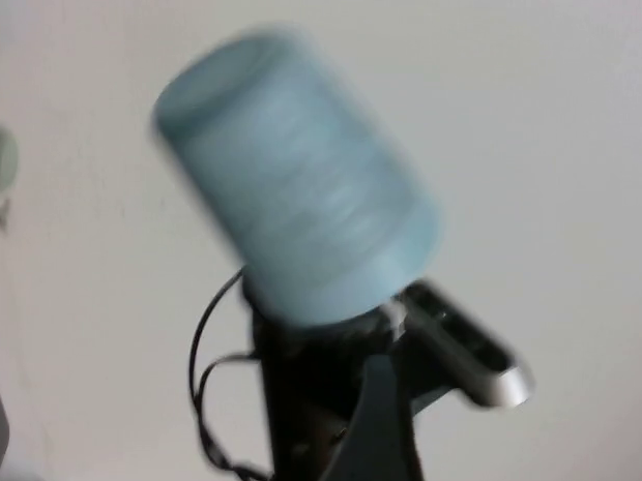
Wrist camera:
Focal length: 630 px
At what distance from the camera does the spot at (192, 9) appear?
approximately 0.429 m
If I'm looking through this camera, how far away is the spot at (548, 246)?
approximately 0.536 m
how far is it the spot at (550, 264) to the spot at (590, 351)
approximately 0.108 m
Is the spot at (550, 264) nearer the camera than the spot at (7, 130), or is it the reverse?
the spot at (7, 130)
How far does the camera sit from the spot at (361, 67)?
approximately 0.456 m
